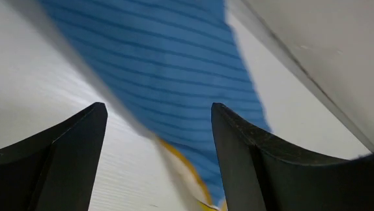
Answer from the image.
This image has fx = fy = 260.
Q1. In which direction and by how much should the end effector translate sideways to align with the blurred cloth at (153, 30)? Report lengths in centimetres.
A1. Left by 0.8 centimetres.

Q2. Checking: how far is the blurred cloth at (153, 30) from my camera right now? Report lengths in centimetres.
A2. About 26.2 centimetres.

